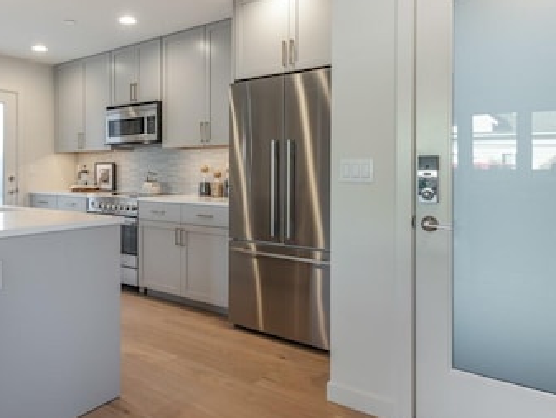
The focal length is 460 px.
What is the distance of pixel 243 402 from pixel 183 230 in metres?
1.73

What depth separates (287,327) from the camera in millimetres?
3213

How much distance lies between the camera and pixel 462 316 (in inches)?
86.6

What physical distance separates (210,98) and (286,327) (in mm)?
1986

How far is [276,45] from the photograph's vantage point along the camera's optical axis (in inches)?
124

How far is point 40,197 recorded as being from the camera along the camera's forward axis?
4871 mm

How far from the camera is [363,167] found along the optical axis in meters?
2.30

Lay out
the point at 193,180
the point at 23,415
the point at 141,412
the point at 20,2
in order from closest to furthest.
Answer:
the point at 23,415, the point at 141,412, the point at 20,2, the point at 193,180

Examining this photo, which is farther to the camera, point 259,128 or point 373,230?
point 259,128

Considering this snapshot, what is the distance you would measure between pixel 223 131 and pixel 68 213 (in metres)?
1.81

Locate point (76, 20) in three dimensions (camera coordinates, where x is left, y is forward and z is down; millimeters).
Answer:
(1737, 3556, -1627)

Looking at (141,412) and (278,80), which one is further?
(278,80)

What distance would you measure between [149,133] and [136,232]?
3.20ft

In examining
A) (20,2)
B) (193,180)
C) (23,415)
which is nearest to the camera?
(23,415)

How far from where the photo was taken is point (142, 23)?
148 inches

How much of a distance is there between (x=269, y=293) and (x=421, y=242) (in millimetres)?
1328

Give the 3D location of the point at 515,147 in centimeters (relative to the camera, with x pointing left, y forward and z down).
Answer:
(-94, 205, -26)

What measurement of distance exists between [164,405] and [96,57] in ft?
12.7

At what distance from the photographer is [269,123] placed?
10.3ft

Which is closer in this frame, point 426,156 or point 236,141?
point 426,156

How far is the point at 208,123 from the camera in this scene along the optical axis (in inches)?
155

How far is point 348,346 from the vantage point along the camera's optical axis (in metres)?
2.43

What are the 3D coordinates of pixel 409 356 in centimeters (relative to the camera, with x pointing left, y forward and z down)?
(-56, 228, 64)
